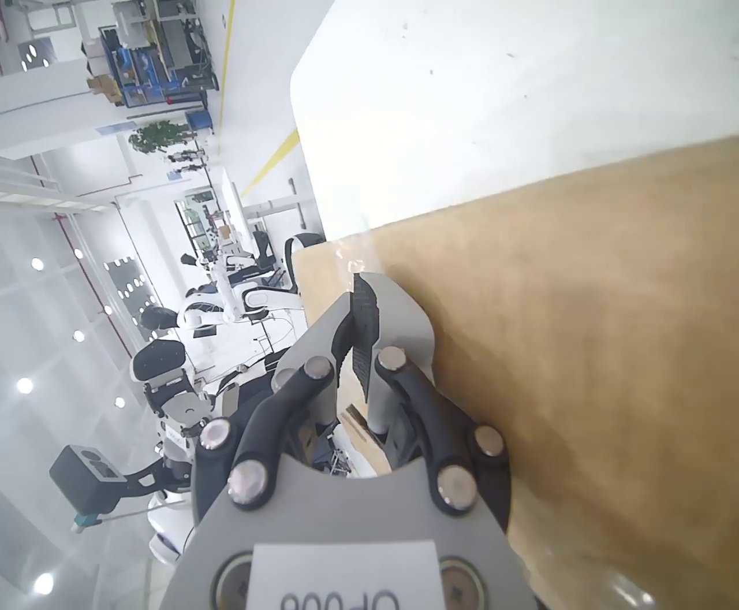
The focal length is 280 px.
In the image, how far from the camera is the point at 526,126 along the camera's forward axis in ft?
0.617

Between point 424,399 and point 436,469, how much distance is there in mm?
18

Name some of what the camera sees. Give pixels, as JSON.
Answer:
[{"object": "cardboard", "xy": [578, 346]}]

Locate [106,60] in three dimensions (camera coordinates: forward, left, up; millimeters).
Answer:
(3924, 4059, 3788)

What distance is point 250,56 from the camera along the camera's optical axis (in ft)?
7.795

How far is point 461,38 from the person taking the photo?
0.199 metres

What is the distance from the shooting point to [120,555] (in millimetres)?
3931

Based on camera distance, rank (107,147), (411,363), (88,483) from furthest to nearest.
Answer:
(107,147), (88,483), (411,363)

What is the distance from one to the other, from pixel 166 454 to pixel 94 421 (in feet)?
21.372

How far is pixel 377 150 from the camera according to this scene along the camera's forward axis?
0.347 m

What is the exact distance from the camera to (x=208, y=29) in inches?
129.51

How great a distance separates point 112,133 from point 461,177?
6.974m

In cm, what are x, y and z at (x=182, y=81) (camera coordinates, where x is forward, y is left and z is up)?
(424.8, 291.0, 351.1)

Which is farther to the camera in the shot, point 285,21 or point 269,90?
point 269,90

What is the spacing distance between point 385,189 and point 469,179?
137 mm

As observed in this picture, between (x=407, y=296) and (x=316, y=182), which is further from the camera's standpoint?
(x=316, y=182)

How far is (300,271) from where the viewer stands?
0.745 ft

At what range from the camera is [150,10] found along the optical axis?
332.5cm
